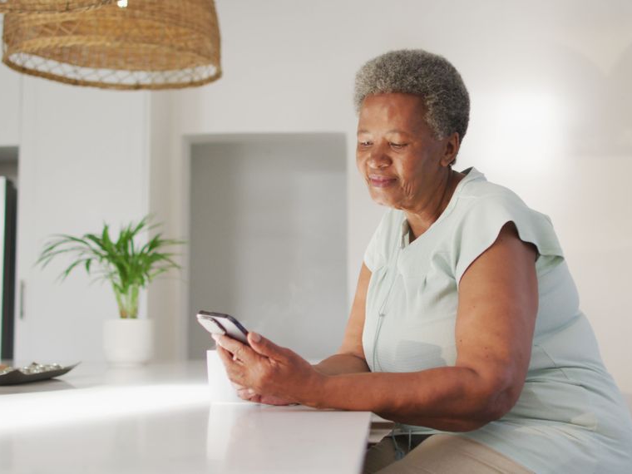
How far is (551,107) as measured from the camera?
4.24m

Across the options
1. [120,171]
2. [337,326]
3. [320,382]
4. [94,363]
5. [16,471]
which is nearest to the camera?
[16,471]

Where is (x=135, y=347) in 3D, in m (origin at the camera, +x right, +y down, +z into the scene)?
(-0.54, 0.33, 2.64)

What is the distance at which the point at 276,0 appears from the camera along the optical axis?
4426mm

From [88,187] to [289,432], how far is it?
129 inches

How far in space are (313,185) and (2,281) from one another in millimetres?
2144

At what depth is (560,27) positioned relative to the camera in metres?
4.27

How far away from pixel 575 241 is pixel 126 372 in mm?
2637

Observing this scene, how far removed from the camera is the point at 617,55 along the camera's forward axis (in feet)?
13.8

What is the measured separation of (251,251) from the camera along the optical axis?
5.71m

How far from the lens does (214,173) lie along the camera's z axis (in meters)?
5.76

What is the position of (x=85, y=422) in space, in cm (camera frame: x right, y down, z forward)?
(-31, 25, 117)

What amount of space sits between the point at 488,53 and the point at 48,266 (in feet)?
7.70

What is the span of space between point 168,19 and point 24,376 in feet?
2.98

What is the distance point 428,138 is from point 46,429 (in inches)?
32.2

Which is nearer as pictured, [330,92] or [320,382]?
[320,382]

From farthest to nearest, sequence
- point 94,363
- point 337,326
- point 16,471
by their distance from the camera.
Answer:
point 337,326
point 94,363
point 16,471

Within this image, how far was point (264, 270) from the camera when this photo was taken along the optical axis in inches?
223

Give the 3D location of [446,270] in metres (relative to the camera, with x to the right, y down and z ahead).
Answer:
(0.21, 0.06, 1.43)

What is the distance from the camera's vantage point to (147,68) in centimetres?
248

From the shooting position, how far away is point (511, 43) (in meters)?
4.28

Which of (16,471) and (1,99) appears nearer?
(16,471)
